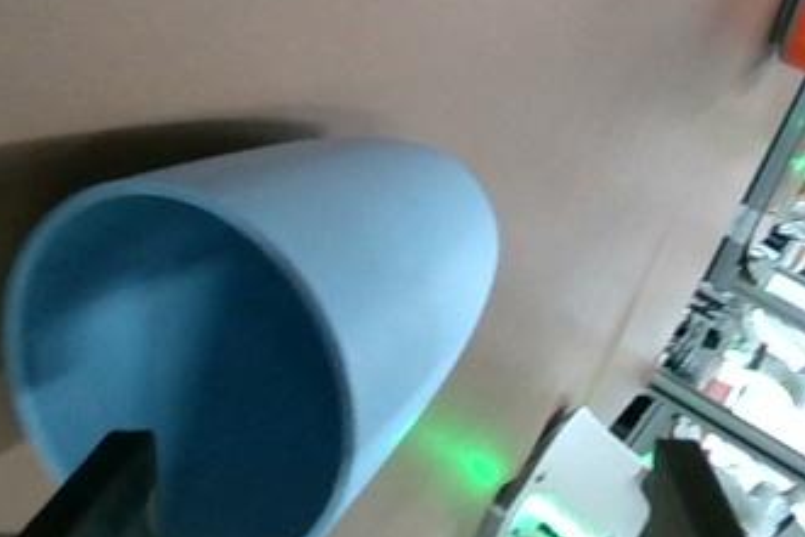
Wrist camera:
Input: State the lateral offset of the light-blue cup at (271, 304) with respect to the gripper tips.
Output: Roughly 37 mm left for the light-blue cup at (271, 304).
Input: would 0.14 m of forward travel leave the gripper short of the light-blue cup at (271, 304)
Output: No.
